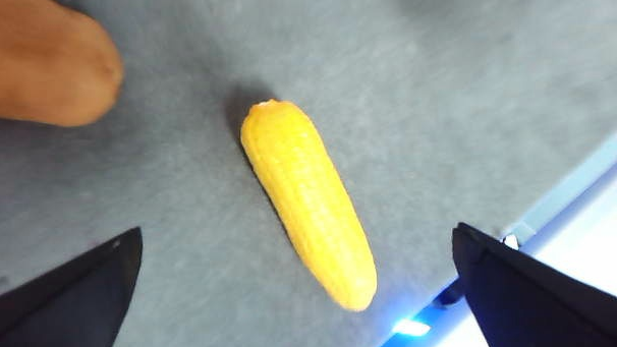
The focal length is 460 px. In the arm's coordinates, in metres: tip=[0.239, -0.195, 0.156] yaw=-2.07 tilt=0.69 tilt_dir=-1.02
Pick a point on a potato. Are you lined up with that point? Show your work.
Potato: pixel (37, 55)
Spot straight below the gripper: (202, 248)
Offset right in the picture ≈ -0.084 m
Offset up in the picture ≈ 0.079 m
Picture right, in the arm's axes = (cos(yaw), sin(yaw)) = (cos(-2.07), sin(-2.07)) = (-0.479, -0.878)
Picture up, in the arm's axes = (-sin(yaw), cos(yaw)) = (0.878, -0.479)
Move = offset right * picture right + offset up * picture up = -0.084 * (-0.479, -0.878) + 0.079 * (0.878, -0.479) = (0.110, 0.036) m
Goal = tip + move = (0.239, -0.195) + (0.110, 0.036) = (0.349, -0.159) m
Distance to move = sqrt(0.110^2 + 0.036^2) = 0.116 m
Lined up (within 0.02 m)? 0.116 >= 0.02, so no
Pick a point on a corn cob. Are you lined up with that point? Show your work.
Corn cob: pixel (306, 201)
Spot straight below the gripper: (202, 248)
Offset right in the picture ≈ 0.051 m
Offset up in the picture ≈ 0.024 m
Picture right, in the arm's axes = (cos(yaw), sin(yaw)) = (cos(-2.07), sin(-2.07)) = (-0.479, -0.878)
Picture up, in the arm's axes = (-sin(yaw), cos(yaw)) = (0.878, -0.479)
Move = offset right * picture right + offset up * picture up = 0.051 * (-0.479, -0.878) + 0.024 * (0.878, -0.479) = (-0.003, -0.056) m
Goal = tip + move = (0.239, -0.195) + (-0.003, -0.056) = (0.236, -0.251) m
Distance to move = sqrt((-0.003)^2 + (-0.056)^2) = 0.056 m
Lined up (within 0.02 m)? 0.056 >= 0.02, so no
